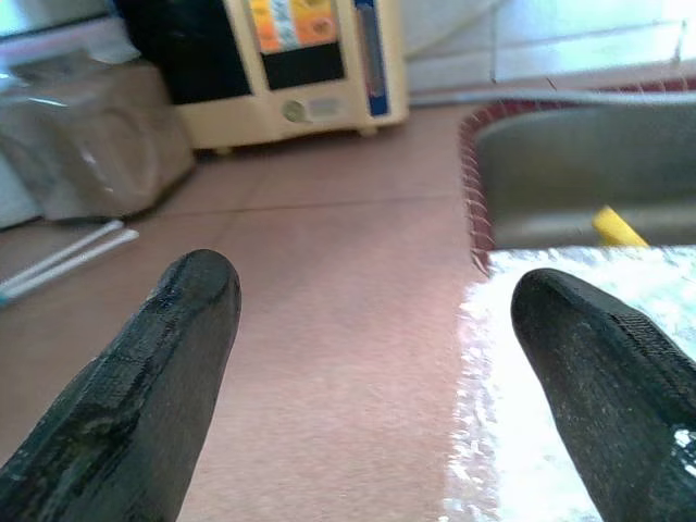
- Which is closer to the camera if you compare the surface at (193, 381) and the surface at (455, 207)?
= surface at (193, 381)
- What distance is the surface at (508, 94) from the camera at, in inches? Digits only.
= 17.8
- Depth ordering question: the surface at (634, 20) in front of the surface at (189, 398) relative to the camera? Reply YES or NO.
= NO
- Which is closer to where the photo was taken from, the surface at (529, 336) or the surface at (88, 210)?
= surface at (529, 336)
